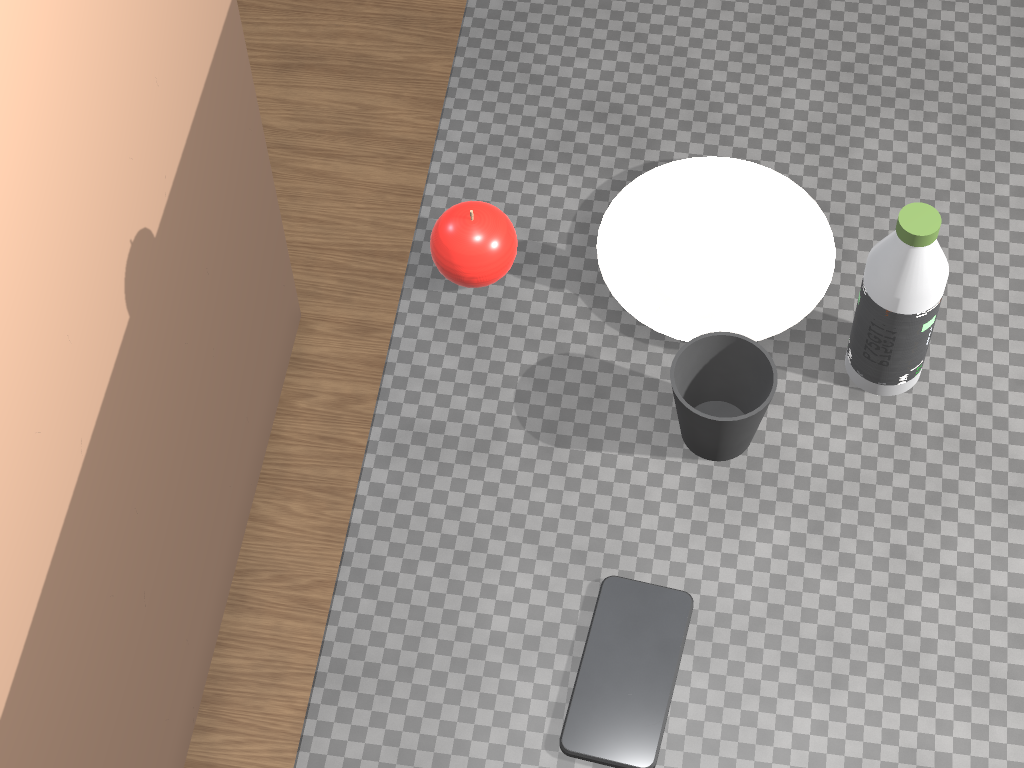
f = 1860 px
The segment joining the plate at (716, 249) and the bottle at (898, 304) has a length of 0.22 m.
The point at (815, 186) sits 1.56 m from the camera.
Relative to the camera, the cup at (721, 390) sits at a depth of 1.43 m.
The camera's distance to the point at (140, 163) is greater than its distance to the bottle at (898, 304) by 0.34 m.
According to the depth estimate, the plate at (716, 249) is 1.52 m from the camera.
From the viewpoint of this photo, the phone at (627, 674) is 1.31 m away.
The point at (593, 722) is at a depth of 1.29 m.
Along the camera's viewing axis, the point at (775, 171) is 1.55 m out.
